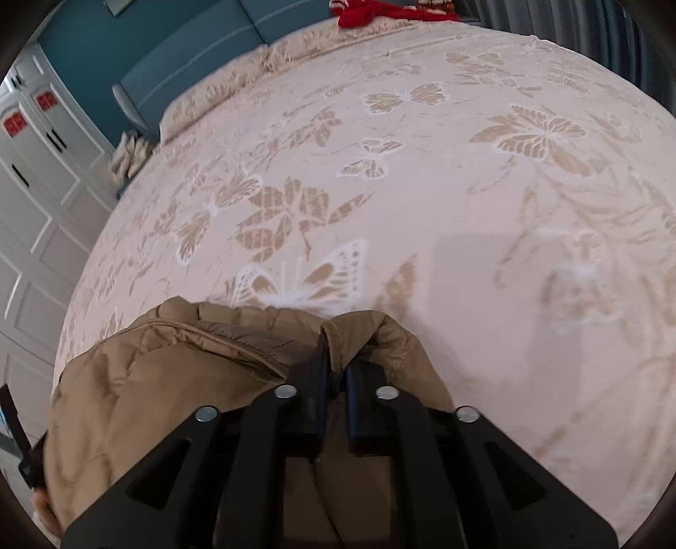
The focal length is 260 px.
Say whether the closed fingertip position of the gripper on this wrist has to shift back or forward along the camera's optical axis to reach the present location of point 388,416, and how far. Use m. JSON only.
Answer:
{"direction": "back", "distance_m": 0.060}

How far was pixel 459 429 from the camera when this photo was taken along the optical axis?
2.28 inches

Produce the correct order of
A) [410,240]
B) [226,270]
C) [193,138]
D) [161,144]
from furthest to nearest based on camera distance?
[161,144] > [193,138] > [226,270] > [410,240]

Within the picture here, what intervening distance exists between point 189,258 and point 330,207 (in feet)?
0.546

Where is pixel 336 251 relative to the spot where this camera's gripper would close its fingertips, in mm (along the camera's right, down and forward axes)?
(-2, -51, 43)

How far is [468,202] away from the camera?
0.153 metres

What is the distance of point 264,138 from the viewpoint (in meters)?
0.360

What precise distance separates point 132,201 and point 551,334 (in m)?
0.990

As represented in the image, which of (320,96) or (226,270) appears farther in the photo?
(320,96)

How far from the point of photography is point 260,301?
0.176m

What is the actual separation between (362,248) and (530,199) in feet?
0.403

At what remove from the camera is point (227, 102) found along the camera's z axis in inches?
33.34

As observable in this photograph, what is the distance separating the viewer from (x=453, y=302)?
0.408 feet

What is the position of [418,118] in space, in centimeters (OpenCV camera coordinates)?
(8.8, -16.8, 23.5)

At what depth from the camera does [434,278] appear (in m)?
0.136

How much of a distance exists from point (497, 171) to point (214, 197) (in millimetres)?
320

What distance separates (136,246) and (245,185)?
279 mm

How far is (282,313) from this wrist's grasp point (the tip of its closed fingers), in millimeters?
47

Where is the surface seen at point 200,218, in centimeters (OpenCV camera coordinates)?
(-17.3, -6.9, 29.1)

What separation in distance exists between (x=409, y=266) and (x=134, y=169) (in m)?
1.858

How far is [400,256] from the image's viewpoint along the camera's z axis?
15.2 cm

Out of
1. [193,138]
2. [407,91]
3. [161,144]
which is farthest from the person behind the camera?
[161,144]

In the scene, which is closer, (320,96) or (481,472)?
(481,472)

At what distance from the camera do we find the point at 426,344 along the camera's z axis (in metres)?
0.119

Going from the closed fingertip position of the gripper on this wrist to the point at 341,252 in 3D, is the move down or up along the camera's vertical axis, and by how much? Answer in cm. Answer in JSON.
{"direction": "up", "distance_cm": 5.1}

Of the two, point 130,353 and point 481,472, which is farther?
point 130,353

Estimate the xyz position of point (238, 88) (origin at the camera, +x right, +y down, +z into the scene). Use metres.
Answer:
(-0.439, -0.821, 0.880)
